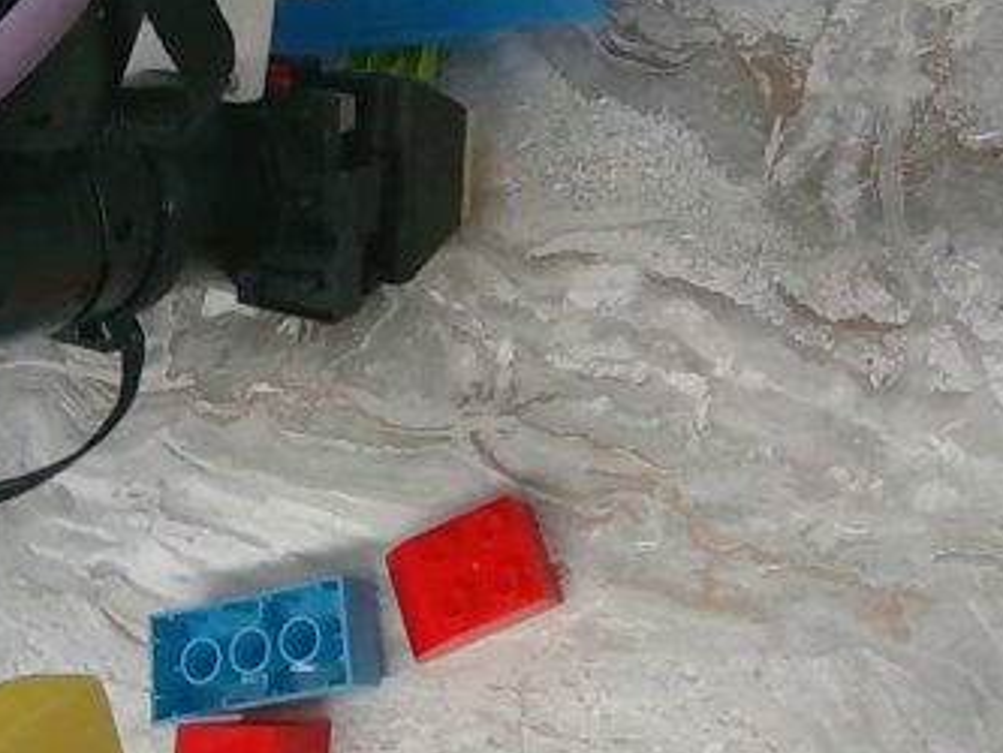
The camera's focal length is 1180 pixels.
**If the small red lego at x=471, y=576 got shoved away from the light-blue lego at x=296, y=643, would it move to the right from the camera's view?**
yes

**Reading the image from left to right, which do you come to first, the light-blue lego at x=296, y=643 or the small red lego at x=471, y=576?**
the light-blue lego

